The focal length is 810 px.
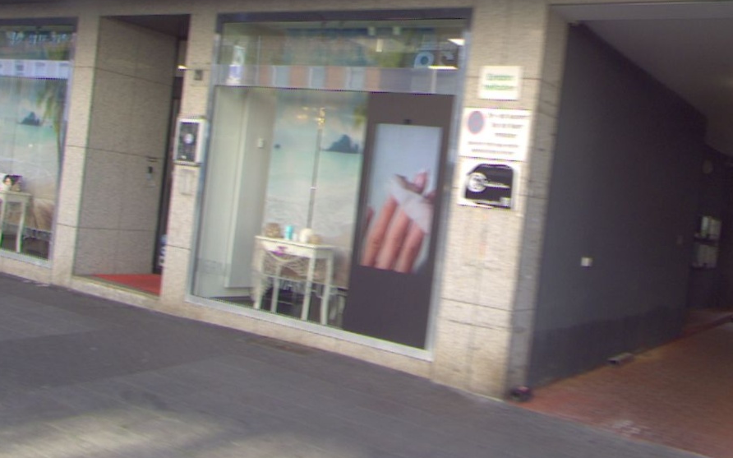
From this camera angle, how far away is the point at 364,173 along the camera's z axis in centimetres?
705

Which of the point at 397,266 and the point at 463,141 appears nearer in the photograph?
the point at 463,141

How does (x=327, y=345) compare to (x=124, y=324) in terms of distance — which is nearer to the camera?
(x=327, y=345)

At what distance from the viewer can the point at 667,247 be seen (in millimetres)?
9706

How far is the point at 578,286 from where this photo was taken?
7.32 meters

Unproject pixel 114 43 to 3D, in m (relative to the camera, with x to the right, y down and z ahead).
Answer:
(-2.84, -2.03, 9.48)

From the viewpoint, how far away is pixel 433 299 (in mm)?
6577

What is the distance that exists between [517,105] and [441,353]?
1.98 meters

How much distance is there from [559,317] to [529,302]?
737 millimetres

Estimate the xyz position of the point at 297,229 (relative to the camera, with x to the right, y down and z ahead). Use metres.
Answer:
(-0.68, 0.00, 8.23)

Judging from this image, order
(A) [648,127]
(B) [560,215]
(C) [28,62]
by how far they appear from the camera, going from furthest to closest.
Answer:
(C) [28,62] → (A) [648,127] → (B) [560,215]

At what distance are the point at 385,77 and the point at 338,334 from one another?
2.17 meters

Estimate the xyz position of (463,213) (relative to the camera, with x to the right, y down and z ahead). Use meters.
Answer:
(0.79, -0.12, 6.47)

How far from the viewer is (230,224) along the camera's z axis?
866 centimetres

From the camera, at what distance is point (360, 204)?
23.3 ft

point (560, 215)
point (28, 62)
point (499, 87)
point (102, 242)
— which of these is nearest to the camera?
point (499, 87)

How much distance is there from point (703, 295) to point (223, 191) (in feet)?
32.3

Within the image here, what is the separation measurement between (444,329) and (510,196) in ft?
3.84

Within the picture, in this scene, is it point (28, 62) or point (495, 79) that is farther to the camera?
point (28, 62)

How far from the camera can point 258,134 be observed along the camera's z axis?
344 inches

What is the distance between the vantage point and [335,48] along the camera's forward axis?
8.03 m

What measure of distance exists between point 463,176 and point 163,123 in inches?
197

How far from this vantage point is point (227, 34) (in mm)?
8385
